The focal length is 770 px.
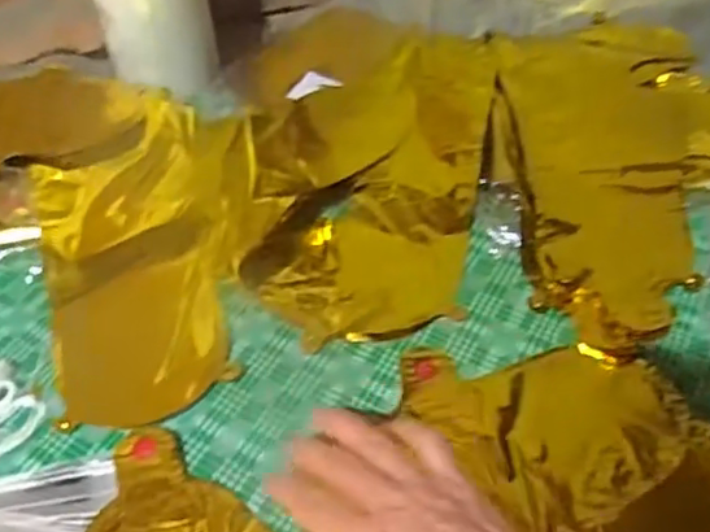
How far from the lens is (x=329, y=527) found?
387 mm

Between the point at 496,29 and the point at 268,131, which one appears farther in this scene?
the point at 496,29

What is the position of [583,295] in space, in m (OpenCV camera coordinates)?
(0.168, 0.022, 0.567)

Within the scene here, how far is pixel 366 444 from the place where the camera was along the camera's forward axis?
0.416 meters

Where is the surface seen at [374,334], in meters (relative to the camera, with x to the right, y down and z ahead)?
(0.014, 0.048, 0.544)

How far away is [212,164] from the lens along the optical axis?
0.649 m

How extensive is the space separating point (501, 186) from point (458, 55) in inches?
7.24

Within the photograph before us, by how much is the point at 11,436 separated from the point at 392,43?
1.664 ft

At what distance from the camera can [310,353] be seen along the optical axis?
53.7 cm

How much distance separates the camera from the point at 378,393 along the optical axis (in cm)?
51.4

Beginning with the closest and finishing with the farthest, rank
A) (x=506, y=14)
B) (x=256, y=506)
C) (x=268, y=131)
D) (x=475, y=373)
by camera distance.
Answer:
1. (x=256, y=506)
2. (x=475, y=373)
3. (x=268, y=131)
4. (x=506, y=14)

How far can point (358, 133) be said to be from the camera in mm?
673

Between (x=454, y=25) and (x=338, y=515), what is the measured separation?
556mm

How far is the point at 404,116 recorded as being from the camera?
684 millimetres

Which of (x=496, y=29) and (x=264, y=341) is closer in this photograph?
(x=264, y=341)

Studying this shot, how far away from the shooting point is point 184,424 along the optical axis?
500 mm

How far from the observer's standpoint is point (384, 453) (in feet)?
1.343

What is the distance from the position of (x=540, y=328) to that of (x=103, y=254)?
1.093 feet

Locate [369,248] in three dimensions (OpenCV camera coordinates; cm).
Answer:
(1.1, -1.4, 60.0)

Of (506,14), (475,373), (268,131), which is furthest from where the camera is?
(506,14)

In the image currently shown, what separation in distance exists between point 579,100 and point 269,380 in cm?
38.5

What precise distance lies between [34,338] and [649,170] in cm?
49.7

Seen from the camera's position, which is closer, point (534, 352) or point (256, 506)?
point (256, 506)
